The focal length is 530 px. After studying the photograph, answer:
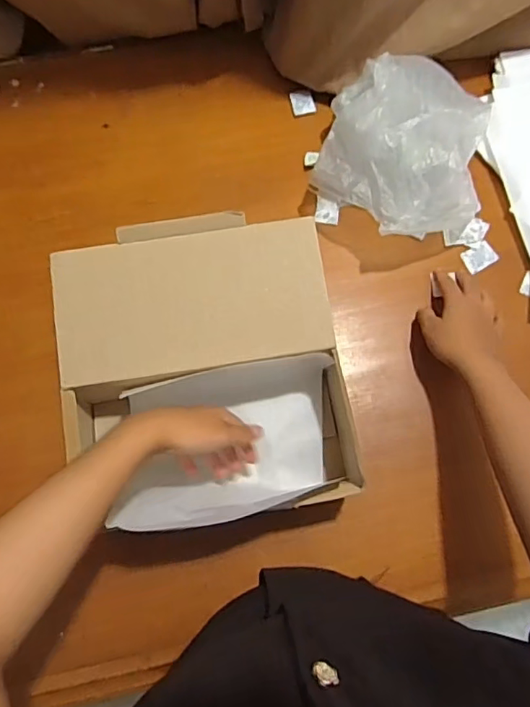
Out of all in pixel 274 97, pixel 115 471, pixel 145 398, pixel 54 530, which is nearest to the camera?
pixel 54 530

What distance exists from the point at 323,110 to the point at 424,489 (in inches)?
19.20

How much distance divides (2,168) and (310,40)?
405 millimetres

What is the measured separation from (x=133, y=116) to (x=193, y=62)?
0.115m

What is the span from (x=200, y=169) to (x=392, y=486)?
0.444m

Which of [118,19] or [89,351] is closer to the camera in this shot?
[89,351]

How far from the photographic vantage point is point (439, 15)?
1.964 feet

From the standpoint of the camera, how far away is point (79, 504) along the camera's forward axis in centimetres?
37.8

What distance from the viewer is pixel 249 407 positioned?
58.6cm

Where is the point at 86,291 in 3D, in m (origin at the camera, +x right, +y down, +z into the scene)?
(-0.177, -0.061, 0.525)

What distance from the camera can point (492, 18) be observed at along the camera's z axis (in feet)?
2.029

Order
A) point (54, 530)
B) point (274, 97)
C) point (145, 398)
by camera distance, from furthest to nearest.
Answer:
1. point (274, 97)
2. point (145, 398)
3. point (54, 530)

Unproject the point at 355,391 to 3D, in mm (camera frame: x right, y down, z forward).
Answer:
(104, 44, 610)

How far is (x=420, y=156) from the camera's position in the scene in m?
0.561

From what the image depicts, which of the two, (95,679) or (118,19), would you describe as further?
(118,19)

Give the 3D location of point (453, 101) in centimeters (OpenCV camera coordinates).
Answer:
(20.0, -26.7, 56.3)

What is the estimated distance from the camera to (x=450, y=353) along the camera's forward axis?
1.750 feet

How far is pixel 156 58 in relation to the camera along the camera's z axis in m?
0.714

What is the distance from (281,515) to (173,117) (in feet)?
1.670

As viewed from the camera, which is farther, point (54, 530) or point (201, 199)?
point (201, 199)

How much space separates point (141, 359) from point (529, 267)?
0.462m

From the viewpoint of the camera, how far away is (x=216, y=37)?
2.378ft

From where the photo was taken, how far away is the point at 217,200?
657mm
